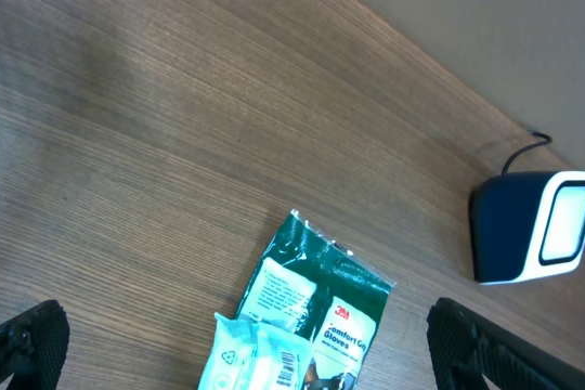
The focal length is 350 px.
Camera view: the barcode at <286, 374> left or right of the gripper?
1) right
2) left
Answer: 1) right
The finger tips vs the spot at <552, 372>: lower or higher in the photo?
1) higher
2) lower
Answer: 1) higher
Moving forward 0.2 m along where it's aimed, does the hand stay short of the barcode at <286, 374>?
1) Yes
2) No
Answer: 2) No
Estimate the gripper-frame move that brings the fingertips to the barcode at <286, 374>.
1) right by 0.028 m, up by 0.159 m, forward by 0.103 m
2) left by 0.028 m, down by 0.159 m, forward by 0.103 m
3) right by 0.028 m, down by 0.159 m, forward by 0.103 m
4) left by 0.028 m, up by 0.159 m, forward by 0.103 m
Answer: 3) right by 0.028 m, down by 0.159 m, forward by 0.103 m
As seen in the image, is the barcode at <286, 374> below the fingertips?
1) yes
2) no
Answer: 1) yes
